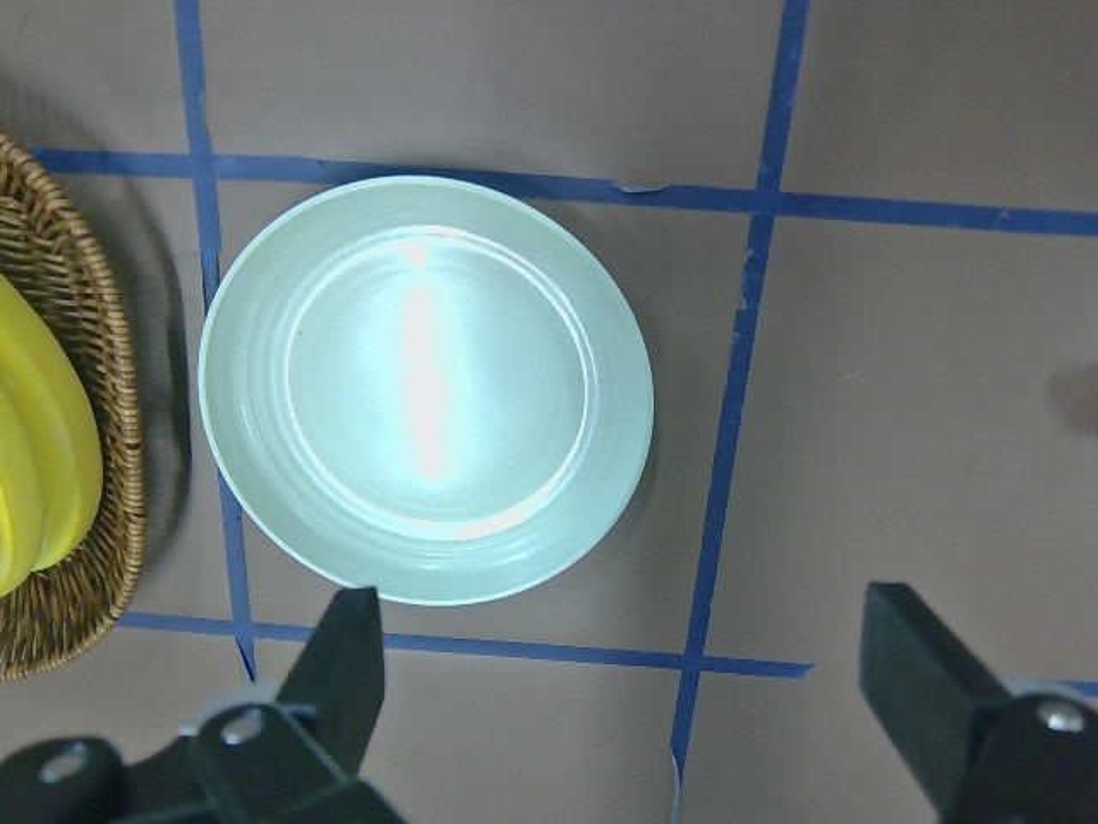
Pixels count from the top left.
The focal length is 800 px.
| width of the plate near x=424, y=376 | 0.195 meters |
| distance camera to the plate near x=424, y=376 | 0.363 meters |
